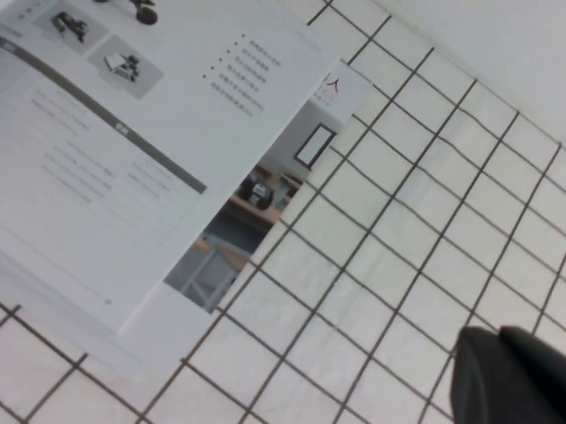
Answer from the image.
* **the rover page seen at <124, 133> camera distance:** 35.7 centimeters
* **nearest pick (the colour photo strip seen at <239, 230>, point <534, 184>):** the colour photo strip seen at <239, 230>
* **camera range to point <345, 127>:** 42.6 centimeters
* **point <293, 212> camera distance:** 38.5 centimeters
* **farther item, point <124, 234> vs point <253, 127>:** point <253, 127>
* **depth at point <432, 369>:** 36.9 centimeters
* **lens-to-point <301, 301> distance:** 36.3 centimeters
